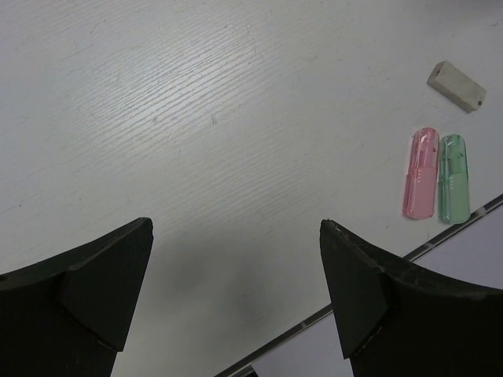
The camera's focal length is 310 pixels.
Ignoring sideways offset, the pink capsule eraser is ahead of the fingertips along the gripper's pointing direction by 118 millimeters.
Laterally, the pink capsule eraser lies away from the gripper tips by 169 millimeters right.
